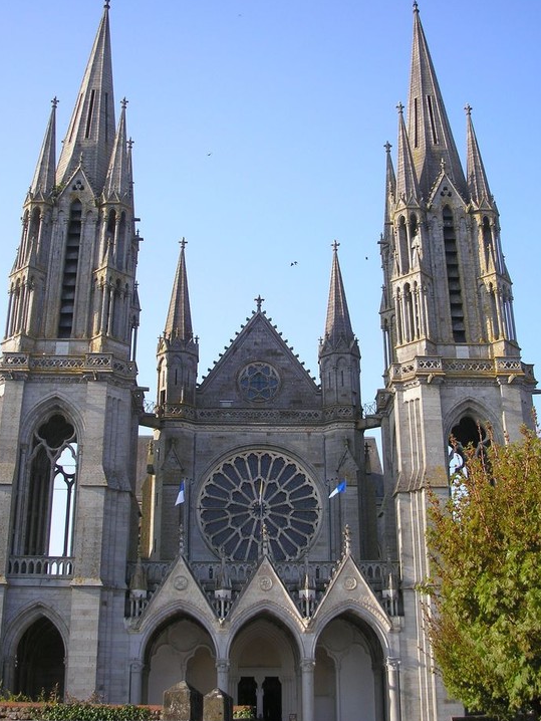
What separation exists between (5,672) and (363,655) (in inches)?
544

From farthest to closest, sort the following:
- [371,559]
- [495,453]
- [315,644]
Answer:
[371,559] → [315,644] → [495,453]

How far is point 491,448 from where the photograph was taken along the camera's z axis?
2296 centimetres

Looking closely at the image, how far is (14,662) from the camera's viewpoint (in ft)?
111

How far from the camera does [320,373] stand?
44184mm

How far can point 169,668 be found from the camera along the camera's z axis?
3779 cm

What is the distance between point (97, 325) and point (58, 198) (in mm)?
6910

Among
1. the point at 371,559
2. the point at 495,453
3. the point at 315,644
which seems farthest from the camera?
the point at 371,559

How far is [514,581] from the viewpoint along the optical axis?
61.2ft

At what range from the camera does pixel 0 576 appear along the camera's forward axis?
34.3m

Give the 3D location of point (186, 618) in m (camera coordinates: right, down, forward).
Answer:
(-3.21, 9.79, 36.26)

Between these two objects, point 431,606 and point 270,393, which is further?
point 270,393

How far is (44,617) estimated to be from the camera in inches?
1369

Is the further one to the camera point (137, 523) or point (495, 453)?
point (137, 523)

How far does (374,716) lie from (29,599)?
550 inches

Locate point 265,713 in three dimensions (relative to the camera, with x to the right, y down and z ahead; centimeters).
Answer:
(-20, 1400, 3790)

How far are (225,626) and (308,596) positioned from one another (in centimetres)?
326

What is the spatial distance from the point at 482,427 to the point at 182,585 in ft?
44.6

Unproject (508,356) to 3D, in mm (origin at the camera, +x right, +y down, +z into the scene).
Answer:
(9676, -144, 38725)

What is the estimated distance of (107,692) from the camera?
110 feet

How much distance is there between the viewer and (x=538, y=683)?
1799 cm

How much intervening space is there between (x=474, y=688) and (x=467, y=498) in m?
4.20

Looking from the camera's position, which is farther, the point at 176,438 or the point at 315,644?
the point at 176,438
